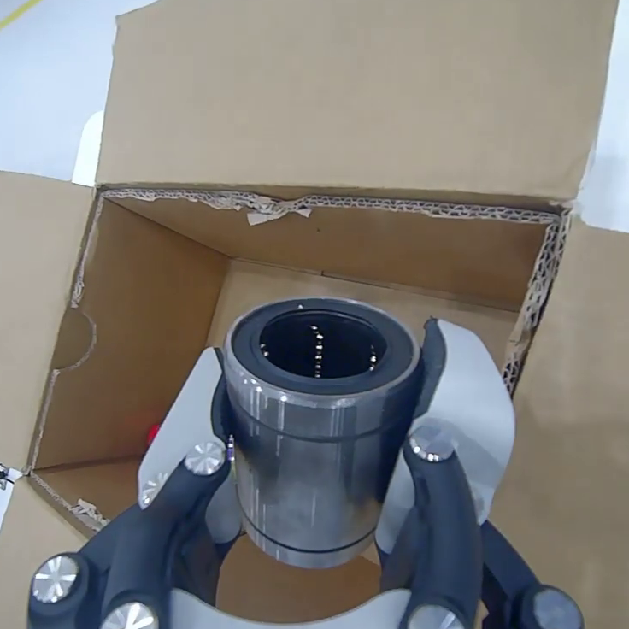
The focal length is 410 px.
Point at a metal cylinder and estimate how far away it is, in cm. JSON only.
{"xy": [317, 439], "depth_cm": 9.3}
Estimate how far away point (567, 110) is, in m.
0.142
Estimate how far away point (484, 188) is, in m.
0.158
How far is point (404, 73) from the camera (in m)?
0.175
